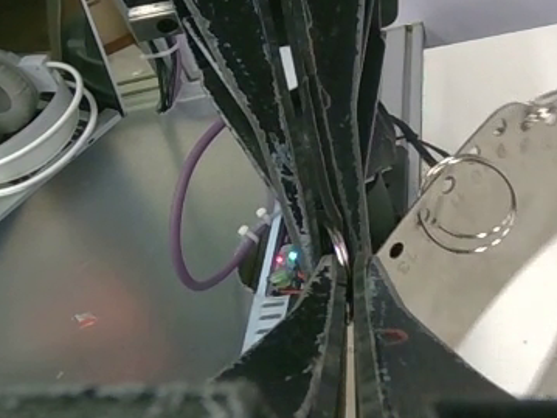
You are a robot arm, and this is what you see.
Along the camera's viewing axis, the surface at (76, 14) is 789 millimeters out.
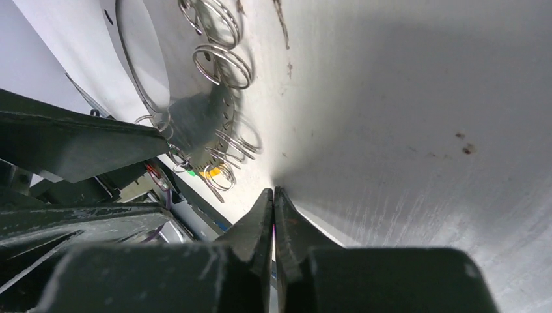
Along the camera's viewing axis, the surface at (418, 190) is 78 millimeters out.
